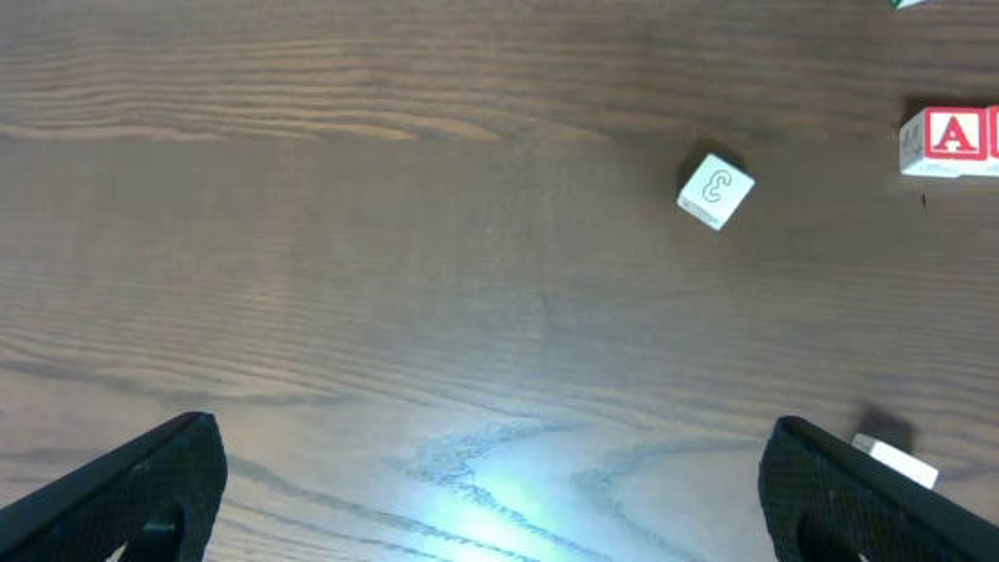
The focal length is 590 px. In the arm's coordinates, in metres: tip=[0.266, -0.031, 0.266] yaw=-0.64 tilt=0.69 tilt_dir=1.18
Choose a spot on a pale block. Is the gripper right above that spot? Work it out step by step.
Pale block: at (945, 131)
Going straight down, the gripper lands at: (572, 384)
Offset right in the picture ~ 0.204 m
Offset up in the picture ~ 0.137 m
Picture right, in the arm's axes = (cos(yaw), sin(yaw)) = (cos(-0.64), sin(-0.64)) = (0.802, -0.597)
Picture up, in the arm's axes = (-sin(yaw), cos(yaw)) = (0.597, 0.802)
Move = offset right * picture right + offset up * picture up = 0.204 * (0.802, -0.597) + 0.137 * (0.597, 0.802) = (0.245, -0.012) m
New position = tip + move = (0.266, -0.031) + (0.245, -0.012) = (0.511, -0.043) m
Distance to move = sqrt(0.245**2 + (-0.012)**2) = 0.245 m
Lined up (within 0.02 m)? 0.245 >= 0.02, so no
